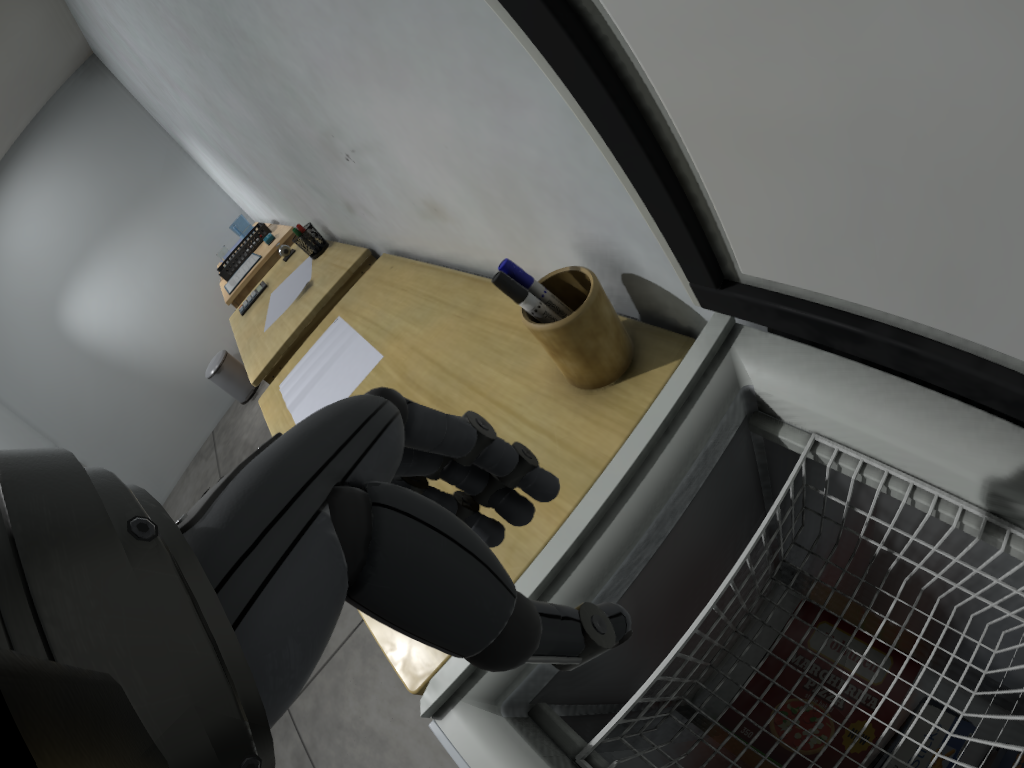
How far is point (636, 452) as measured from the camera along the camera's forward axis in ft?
1.098

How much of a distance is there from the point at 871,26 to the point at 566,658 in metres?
0.189

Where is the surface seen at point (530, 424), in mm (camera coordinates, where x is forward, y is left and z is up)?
(527, -21, -45)

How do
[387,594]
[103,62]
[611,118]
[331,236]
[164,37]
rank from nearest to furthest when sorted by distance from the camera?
[387,594]
[611,118]
[164,37]
[331,236]
[103,62]

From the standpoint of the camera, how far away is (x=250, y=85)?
0.700 metres

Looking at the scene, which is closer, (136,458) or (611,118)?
(611,118)

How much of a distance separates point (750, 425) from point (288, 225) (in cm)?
213.2

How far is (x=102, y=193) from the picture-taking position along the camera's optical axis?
2.194 m

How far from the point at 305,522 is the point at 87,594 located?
39 mm

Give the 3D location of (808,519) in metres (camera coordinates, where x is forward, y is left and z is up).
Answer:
(0.443, -0.331, -0.151)

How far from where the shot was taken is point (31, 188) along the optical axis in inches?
71.45

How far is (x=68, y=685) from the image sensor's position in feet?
0.042

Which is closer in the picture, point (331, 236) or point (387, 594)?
point (387, 594)

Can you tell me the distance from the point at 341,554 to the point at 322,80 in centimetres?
68.0

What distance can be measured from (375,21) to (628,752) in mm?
726

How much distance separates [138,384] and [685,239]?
3829mm

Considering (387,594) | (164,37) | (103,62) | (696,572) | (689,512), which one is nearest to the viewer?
(387,594)

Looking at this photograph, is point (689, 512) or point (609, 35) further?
point (689, 512)

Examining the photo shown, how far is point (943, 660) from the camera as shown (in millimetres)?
438

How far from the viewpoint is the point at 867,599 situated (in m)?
0.496

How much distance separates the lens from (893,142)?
0.108 m

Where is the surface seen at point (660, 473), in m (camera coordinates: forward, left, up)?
(0.326, -0.107, -0.064)

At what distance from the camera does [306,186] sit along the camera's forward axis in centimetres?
109.1
